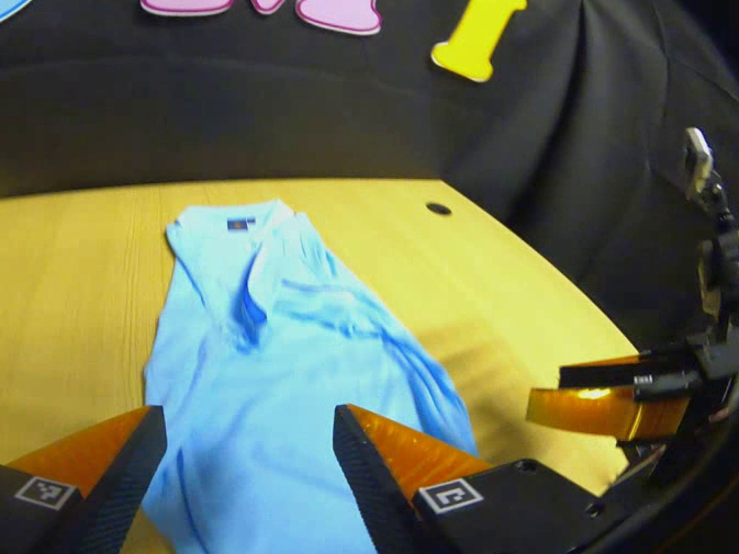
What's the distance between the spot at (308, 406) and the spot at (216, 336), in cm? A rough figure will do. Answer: 10cm.
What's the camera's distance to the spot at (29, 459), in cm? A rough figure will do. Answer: 5cm.
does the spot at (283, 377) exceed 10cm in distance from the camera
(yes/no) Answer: Yes.
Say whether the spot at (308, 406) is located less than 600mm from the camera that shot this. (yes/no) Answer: Yes.
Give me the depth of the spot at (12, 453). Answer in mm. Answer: 123mm.
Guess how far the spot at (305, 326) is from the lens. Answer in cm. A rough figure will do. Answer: 32cm.
